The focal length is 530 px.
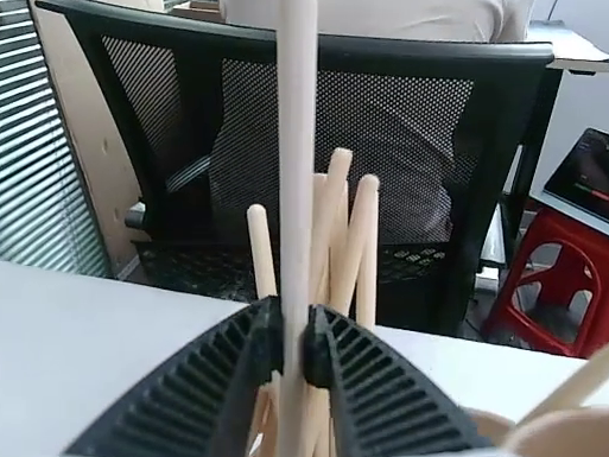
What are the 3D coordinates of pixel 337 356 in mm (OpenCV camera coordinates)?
(7, 26, 110)

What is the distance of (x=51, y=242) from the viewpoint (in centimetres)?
110.4

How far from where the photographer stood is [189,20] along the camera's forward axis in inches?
19.26

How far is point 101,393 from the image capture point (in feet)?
1.156

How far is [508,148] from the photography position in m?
0.524

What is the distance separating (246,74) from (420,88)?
174 millimetres

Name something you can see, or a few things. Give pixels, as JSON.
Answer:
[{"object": "single chopstick", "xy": [297, 121]}]

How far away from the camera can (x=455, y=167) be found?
1.860ft

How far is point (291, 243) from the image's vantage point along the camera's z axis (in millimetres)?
125

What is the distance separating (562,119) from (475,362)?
167.6 centimetres

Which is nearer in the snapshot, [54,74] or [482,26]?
[482,26]

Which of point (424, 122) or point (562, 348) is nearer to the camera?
point (424, 122)

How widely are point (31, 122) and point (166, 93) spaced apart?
1.744 ft

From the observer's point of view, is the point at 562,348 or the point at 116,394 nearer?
the point at 116,394

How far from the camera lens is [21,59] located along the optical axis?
961 mm

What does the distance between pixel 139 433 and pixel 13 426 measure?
29.6 centimetres

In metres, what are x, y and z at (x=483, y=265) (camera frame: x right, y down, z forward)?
(0.236, 0.048, 0.699)

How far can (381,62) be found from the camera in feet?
1.468
